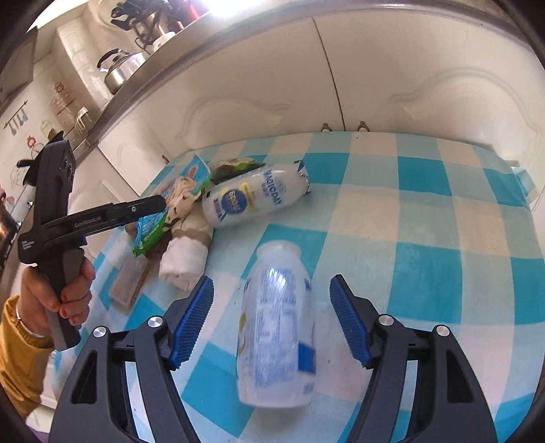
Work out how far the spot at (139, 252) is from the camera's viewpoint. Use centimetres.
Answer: About 18 centimetres
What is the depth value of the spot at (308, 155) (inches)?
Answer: About 10 inches
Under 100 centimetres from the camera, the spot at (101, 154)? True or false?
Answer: True
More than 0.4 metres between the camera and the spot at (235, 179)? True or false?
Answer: False
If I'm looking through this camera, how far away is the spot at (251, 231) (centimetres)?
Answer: About 19 centimetres
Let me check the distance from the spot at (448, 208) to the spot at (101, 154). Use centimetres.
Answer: About 96 centimetres
